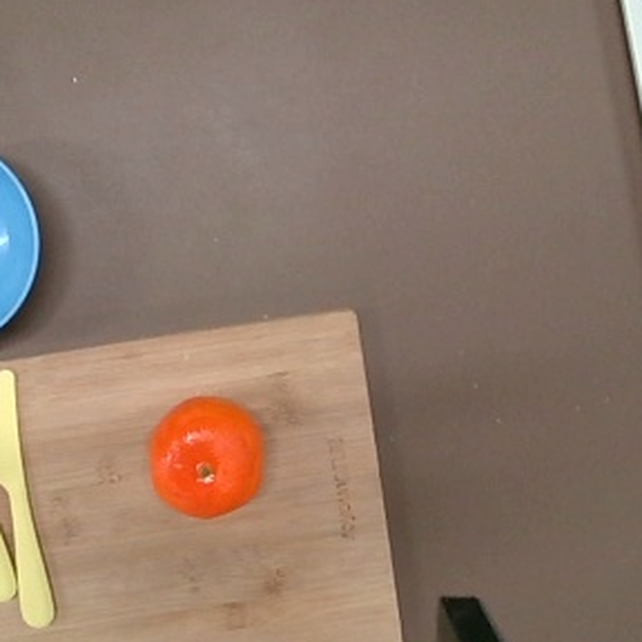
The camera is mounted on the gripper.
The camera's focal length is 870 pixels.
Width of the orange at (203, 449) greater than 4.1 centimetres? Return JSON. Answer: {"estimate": true}
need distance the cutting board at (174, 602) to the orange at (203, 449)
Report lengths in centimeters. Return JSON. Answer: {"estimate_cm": 13.3}
